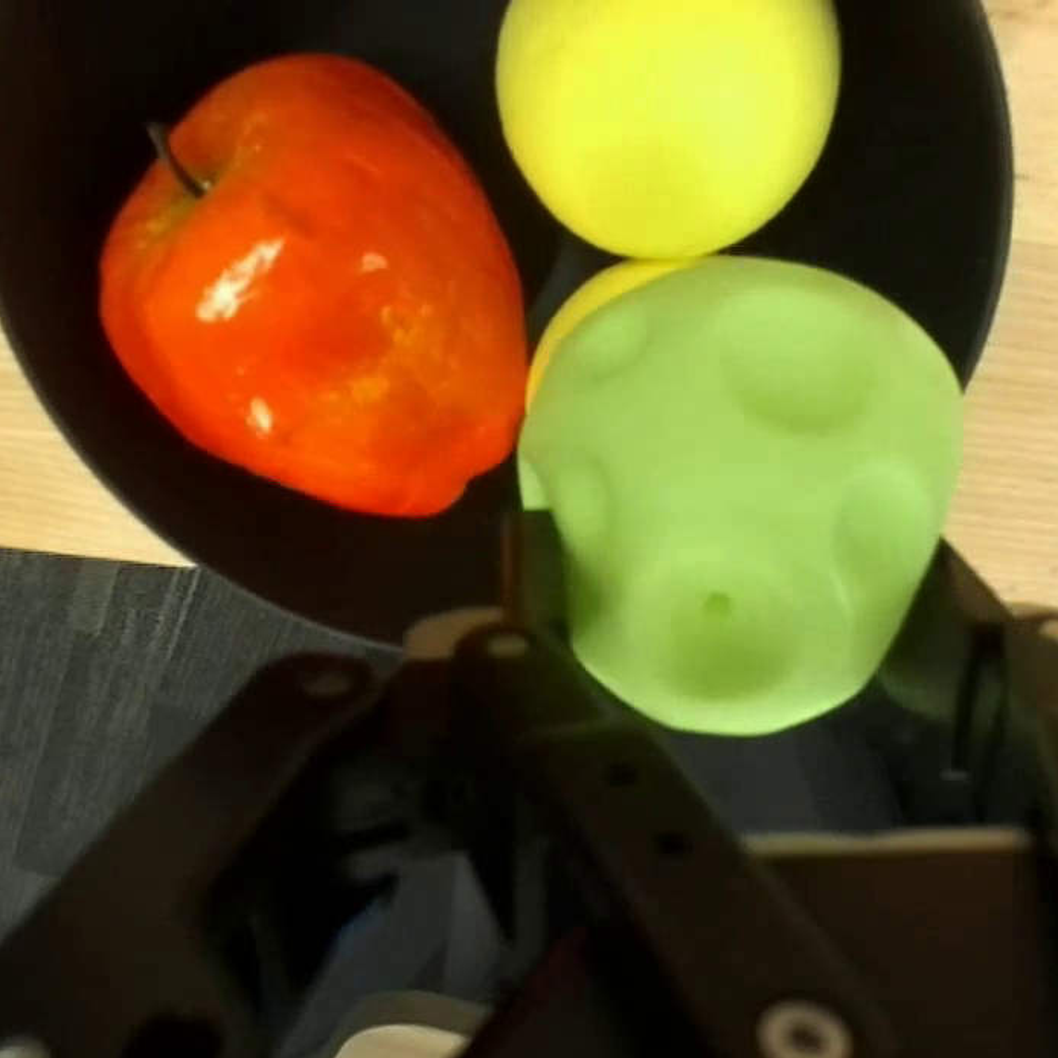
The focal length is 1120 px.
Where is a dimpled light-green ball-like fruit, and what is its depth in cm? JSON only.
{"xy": [741, 432], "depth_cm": 13.7}
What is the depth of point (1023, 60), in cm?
21.7
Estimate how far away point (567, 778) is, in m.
0.091
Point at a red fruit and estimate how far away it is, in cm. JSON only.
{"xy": [314, 287], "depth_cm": 18.1}
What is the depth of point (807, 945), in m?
0.073
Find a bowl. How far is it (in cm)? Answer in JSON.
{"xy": [92, 66], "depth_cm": 18.9}
